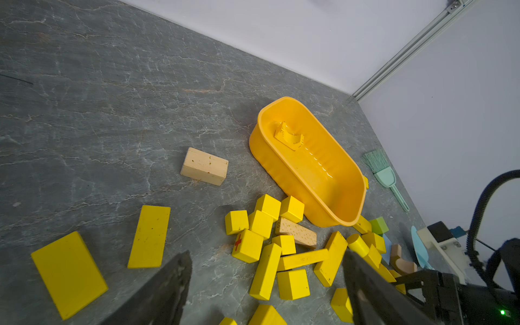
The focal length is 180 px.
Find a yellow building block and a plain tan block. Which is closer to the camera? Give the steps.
Yellow building block: pixel (74, 282), depth ≈ 16.4 cm
Plain tan block: pixel (204, 167), depth ≈ 25.5 cm
Compare the depths: 16.4 < 25.5
Closer to the camera: yellow building block
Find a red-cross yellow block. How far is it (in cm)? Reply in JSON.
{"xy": [248, 244], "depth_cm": 23.6}
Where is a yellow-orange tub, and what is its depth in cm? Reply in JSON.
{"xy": [313, 169], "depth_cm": 41.1}
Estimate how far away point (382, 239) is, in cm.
37.7
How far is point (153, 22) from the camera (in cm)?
38.2
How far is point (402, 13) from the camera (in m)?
0.574
